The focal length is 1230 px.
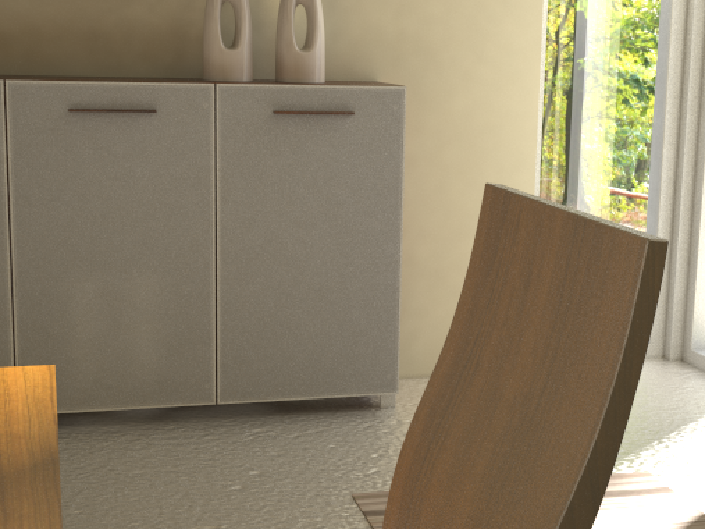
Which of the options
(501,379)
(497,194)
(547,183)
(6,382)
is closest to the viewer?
(501,379)

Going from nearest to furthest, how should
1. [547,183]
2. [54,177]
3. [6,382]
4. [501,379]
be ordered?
[501,379] < [6,382] < [54,177] < [547,183]

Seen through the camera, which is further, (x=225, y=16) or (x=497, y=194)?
(x=225, y=16)

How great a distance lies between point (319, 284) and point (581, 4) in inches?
56.3

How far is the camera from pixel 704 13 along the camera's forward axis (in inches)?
171

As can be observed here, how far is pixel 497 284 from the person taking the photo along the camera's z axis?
117 centimetres

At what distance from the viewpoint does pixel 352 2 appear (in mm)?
3998

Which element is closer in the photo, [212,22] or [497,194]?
[497,194]

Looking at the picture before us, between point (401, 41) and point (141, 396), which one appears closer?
point (141, 396)

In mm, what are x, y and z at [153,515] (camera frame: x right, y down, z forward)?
(-484, 613, 3030)

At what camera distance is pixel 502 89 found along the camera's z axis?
4.17 metres

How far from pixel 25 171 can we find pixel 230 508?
1150mm

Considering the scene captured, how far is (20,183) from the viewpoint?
3524 millimetres

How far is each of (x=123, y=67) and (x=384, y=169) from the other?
873 mm

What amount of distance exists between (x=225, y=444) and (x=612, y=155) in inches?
71.7

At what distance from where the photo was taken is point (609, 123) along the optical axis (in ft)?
14.5

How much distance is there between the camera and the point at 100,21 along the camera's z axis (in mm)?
3827

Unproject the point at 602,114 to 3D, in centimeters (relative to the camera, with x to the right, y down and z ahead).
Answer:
(90, -54, 440)

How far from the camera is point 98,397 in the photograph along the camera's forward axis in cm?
369

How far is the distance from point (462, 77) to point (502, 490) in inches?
127

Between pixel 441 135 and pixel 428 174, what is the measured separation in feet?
0.45

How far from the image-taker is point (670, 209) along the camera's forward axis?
4516mm

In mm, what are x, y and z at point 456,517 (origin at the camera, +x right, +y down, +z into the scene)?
(93, 225, 1091)
